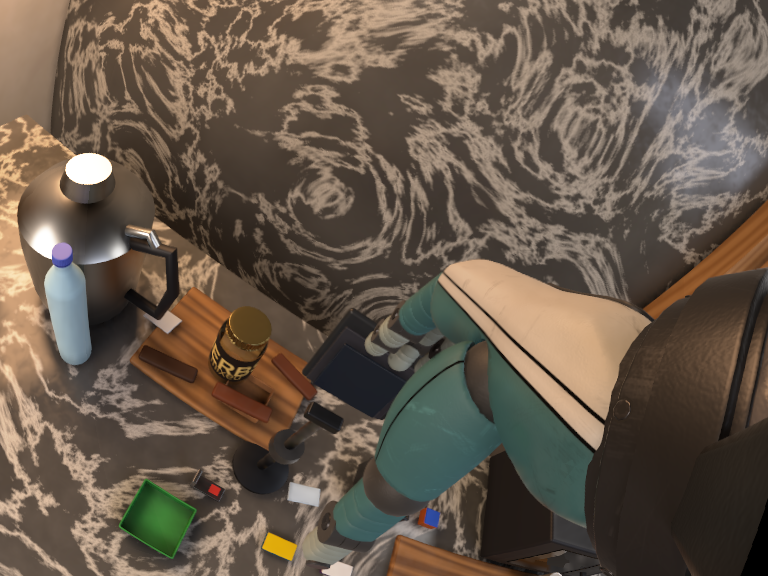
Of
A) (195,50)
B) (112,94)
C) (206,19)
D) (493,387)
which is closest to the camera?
(493,387)

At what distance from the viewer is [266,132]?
1138mm

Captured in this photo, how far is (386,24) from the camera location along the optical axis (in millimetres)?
869

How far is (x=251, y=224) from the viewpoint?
4.511ft

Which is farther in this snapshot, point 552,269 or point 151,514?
point 552,269

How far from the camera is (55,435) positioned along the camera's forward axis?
1.446 ft

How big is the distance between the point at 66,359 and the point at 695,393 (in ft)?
2.562

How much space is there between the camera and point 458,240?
4.021ft

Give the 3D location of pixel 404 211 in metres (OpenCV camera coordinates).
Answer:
(0.066, -0.245, 1.208)

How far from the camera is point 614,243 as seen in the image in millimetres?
1087

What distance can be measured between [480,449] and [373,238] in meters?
1.228

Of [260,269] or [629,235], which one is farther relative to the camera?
[260,269]

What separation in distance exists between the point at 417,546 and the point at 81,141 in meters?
2.028

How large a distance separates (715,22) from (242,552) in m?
1.673

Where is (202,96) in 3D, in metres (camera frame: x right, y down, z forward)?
(-0.622, -0.656, 1.095)

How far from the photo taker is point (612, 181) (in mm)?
974

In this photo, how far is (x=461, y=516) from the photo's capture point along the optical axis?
0.806 meters

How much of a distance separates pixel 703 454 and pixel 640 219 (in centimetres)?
128.1

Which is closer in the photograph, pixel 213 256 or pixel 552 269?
pixel 552 269

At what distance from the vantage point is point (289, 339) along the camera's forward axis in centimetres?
86.6

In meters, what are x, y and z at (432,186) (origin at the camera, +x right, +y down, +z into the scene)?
(0.148, -0.310, 1.135)

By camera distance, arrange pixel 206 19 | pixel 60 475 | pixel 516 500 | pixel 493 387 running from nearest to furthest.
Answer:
pixel 493 387 < pixel 60 475 < pixel 516 500 < pixel 206 19

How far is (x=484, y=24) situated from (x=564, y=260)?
0.775 m
